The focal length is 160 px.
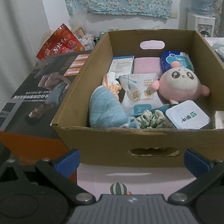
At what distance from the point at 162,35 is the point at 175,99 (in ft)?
0.797

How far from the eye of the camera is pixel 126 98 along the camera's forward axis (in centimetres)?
37.5

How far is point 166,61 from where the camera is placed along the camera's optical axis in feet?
1.368

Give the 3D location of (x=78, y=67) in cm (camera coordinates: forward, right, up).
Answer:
(69.1, -15.1, 19.2)

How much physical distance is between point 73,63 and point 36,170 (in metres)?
0.710

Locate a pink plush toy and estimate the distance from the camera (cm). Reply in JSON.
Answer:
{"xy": [180, 84], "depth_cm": 31.8}

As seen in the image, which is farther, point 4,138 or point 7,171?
point 4,138

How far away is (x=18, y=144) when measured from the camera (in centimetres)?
51.7

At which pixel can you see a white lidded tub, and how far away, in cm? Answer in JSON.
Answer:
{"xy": [187, 114], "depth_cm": 26.2}

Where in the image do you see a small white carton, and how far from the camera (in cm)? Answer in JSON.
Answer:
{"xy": [121, 64], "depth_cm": 48.9}

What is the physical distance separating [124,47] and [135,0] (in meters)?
1.507

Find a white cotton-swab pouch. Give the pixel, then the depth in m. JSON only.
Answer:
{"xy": [141, 93], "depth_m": 0.360}

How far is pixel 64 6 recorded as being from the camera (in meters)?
1.584

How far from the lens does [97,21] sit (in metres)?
1.766

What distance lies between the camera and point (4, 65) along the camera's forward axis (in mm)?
1153

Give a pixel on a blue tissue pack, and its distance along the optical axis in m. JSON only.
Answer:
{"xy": [176, 57], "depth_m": 0.421}

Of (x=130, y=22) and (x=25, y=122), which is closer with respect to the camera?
(x=25, y=122)

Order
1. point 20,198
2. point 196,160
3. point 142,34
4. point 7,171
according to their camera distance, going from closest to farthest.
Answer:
1. point 20,198
2. point 7,171
3. point 196,160
4. point 142,34

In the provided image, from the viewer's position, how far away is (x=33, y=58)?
4.956ft

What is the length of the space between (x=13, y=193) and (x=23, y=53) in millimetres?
1715

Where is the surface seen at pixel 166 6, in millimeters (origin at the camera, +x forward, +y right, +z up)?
(1555, 599, 1255)

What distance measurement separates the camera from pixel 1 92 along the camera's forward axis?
113.9cm

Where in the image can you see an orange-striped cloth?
(111,84)
